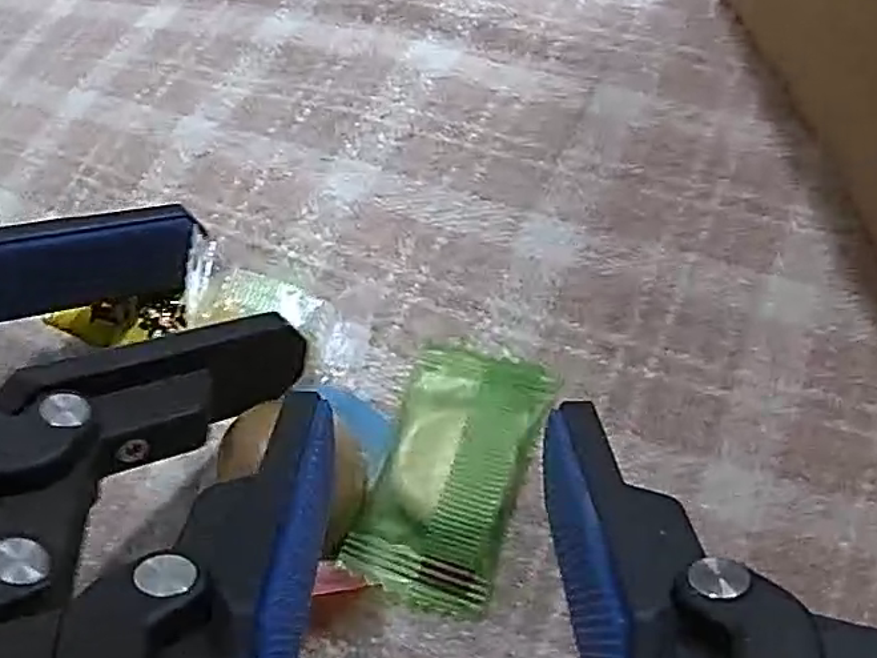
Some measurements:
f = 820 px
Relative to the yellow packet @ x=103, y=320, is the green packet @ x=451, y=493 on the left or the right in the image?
Right.
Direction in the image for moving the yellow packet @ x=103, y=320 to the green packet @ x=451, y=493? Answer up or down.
Down.
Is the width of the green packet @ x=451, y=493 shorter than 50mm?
Yes.
